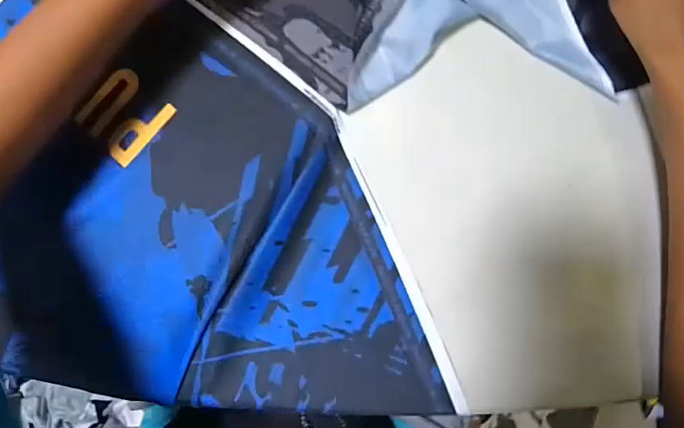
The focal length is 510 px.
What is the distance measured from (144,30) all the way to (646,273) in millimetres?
382

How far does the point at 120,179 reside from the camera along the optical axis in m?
0.30

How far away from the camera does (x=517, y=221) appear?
305 millimetres

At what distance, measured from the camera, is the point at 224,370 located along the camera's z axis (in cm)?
29.3

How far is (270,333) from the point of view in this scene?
0.967 ft

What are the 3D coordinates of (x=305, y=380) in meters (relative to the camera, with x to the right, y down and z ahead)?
(-0.020, 0.101, 0.295)

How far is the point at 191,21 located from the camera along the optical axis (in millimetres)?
307

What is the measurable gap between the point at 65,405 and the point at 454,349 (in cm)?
95.3

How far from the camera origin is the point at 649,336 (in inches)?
11.95

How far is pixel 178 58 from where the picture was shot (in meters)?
0.30

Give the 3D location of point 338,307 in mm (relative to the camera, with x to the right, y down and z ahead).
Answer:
(-2, 56, 298)

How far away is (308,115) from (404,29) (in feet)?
0.27

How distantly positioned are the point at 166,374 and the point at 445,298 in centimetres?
17.6

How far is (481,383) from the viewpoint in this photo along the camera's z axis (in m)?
0.30

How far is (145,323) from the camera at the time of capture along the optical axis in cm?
28.9

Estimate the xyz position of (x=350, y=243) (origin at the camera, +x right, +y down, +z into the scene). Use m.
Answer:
(0.005, 0.017, 0.302)
